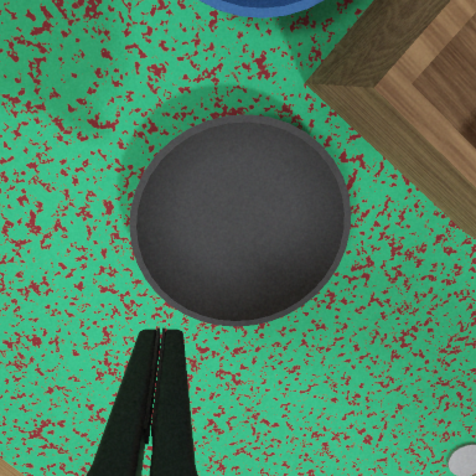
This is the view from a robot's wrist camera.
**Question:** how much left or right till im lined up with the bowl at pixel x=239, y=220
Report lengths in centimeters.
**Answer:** Best guess: 3.0 cm right.

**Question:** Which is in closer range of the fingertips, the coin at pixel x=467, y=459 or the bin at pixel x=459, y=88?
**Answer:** The bin.

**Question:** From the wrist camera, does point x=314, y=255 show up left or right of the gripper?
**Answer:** Point x=314, y=255? right.

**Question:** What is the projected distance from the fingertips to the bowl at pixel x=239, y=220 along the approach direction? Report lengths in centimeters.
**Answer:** 9.2 cm forward.

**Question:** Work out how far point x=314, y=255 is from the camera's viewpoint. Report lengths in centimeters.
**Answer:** Point x=314, y=255 sits about 21.5 cm away.

